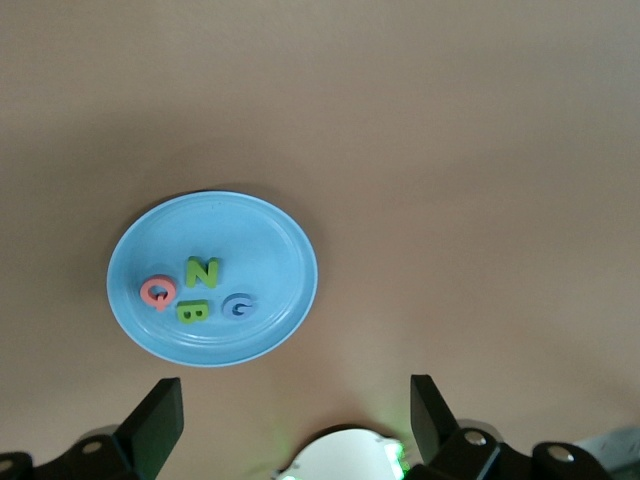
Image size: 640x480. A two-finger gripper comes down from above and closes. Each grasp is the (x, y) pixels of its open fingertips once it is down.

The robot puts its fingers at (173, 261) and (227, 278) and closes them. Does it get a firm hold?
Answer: Yes

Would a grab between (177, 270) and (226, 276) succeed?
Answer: Yes

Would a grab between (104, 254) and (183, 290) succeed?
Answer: Yes

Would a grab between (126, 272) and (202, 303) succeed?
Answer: No

